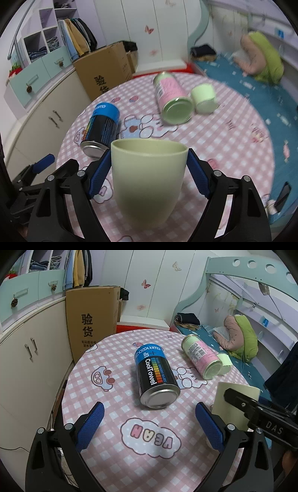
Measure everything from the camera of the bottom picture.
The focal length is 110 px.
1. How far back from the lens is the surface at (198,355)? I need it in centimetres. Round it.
Its depth is about 28 centimetres.
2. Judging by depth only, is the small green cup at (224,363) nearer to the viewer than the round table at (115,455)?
no
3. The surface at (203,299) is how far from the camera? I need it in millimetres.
Roughly 1394 millimetres from the viewpoint.
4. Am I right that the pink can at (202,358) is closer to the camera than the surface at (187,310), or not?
yes
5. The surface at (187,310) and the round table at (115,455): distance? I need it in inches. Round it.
Estimated: 74 inches.
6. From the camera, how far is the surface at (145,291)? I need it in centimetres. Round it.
About 129 centimetres from the camera.
